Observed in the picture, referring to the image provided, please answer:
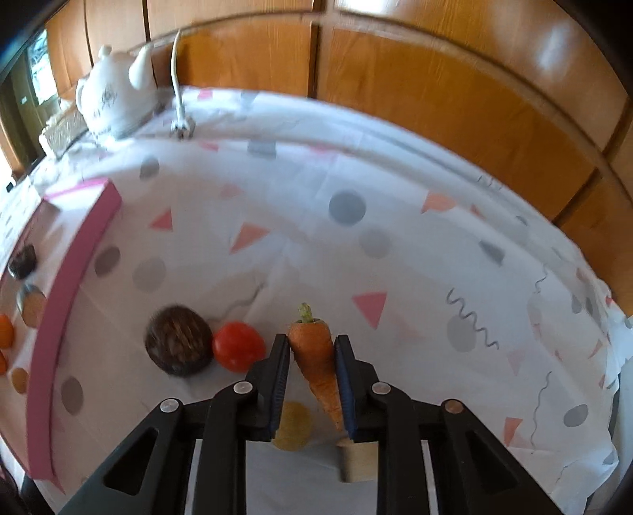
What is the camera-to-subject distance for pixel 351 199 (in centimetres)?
19.5

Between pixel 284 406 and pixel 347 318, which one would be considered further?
pixel 347 318

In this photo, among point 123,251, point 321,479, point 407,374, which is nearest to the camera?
point 321,479

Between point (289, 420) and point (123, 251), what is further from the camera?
point (123, 251)

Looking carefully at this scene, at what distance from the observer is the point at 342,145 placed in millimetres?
232

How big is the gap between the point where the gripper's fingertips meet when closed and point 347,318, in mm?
37

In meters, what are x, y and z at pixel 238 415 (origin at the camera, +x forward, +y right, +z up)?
(0.064, -0.023, -0.043)

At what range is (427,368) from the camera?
14.3cm

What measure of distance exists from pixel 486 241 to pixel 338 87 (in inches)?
9.78

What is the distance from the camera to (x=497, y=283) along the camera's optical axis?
166 millimetres

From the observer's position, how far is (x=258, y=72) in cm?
25.4

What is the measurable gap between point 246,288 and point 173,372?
7.4cm

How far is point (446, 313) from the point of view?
0.535ft

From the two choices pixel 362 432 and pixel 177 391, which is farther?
pixel 177 391

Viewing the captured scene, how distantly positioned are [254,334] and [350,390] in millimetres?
71

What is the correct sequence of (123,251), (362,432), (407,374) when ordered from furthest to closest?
(123,251) > (407,374) > (362,432)

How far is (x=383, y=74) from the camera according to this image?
20.0 centimetres

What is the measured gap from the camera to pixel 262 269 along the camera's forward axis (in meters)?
0.17

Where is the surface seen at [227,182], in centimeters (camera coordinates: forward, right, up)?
(20.4, -7.7, 8.7)

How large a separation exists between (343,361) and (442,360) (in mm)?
98

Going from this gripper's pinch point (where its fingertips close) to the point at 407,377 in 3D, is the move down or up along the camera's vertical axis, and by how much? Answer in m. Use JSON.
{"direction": "down", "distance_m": 0.029}

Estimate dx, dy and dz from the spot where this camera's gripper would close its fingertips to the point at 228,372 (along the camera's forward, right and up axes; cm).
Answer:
(0.4, -5.1, -2.2)

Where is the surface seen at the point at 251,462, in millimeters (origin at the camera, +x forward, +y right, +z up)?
(107, -34, -108)

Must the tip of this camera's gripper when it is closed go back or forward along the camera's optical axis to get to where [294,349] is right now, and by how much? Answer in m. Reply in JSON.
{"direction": "back", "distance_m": 0.018}

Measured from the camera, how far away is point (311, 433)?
0.394ft

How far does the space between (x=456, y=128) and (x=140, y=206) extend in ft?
1.16
